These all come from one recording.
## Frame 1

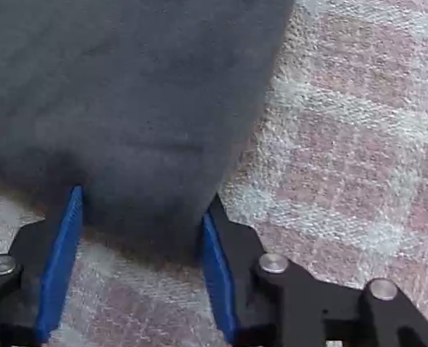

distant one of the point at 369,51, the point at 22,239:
The point at 369,51.
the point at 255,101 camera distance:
0.127 m.
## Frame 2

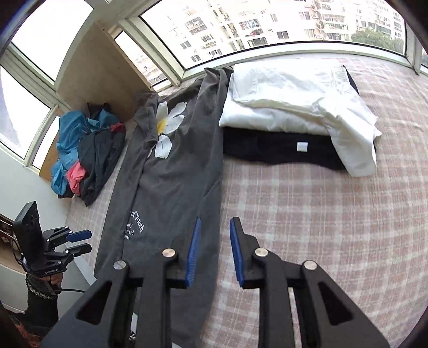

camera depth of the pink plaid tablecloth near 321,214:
0.179 m.
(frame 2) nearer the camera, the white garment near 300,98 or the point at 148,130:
The white garment near 300,98.
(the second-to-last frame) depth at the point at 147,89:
0.134 m.
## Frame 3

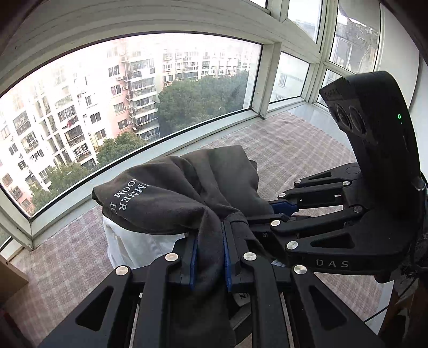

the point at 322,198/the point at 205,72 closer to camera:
The point at 322,198.
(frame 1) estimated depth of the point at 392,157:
0.124 m.
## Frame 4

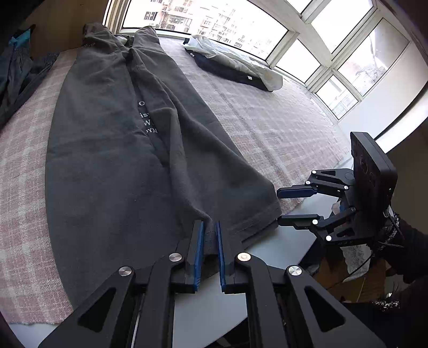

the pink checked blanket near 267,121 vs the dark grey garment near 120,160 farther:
The pink checked blanket.
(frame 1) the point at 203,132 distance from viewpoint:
0.128 m.
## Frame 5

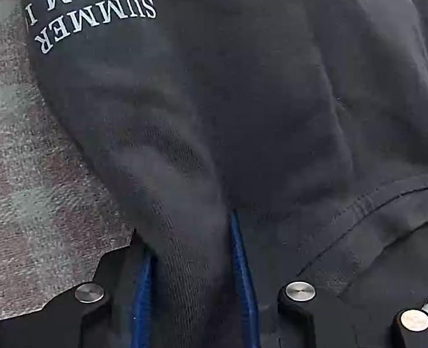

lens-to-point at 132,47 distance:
0.114 m.
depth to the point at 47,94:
0.108 m.
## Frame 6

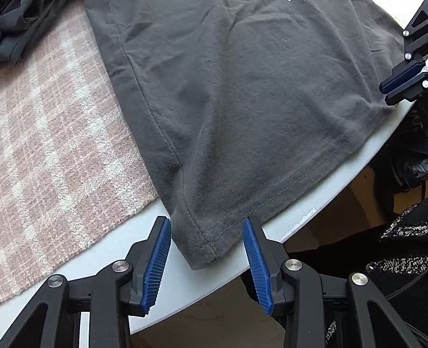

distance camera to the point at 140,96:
0.145 m.
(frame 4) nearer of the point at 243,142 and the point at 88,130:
The point at 88,130.
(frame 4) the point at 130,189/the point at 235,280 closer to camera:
The point at 235,280.
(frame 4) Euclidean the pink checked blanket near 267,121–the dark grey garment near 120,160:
0.353 m.
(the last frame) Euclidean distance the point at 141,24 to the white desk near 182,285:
0.210 m.
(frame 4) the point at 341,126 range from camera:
1.113 m.
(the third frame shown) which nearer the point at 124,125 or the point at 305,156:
The point at 124,125.
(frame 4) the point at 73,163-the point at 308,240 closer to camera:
The point at 73,163.
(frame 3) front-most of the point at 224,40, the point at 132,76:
The point at 132,76.
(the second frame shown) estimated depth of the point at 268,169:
0.240 m.
